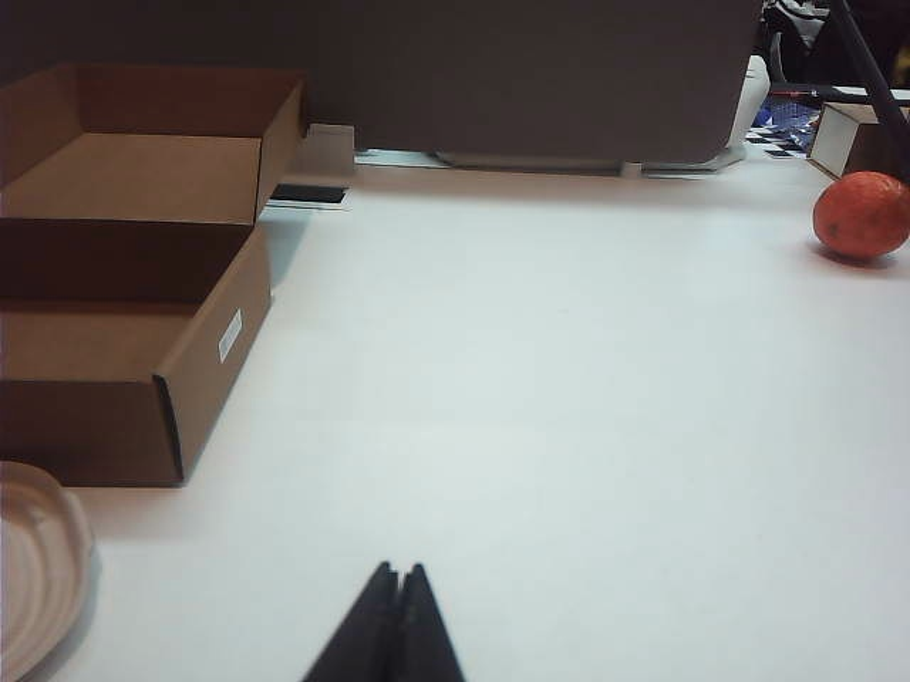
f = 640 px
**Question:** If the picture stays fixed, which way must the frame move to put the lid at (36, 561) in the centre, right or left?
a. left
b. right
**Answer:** a. left

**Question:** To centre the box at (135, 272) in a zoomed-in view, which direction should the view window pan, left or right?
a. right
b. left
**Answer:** b. left

